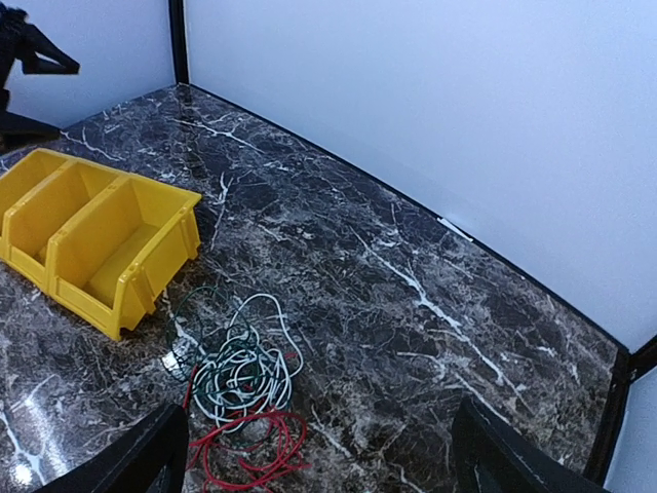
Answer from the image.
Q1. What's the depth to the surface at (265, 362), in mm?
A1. about 334 millimetres

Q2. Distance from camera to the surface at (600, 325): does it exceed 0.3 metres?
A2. yes

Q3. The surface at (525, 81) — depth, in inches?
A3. about 13.6 inches

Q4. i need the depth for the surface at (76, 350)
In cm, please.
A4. about 31.0 centimetres

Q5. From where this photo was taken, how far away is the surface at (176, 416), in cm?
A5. about 8.9 centimetres

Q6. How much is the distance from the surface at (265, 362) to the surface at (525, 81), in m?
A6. about 0.439 metres

